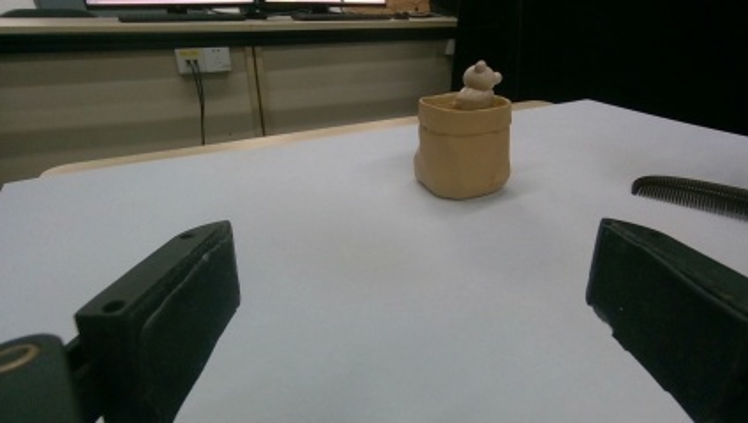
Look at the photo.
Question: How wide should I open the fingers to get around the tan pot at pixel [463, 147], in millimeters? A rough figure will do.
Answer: 75

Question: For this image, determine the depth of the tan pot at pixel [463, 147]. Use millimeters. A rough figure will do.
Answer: 310

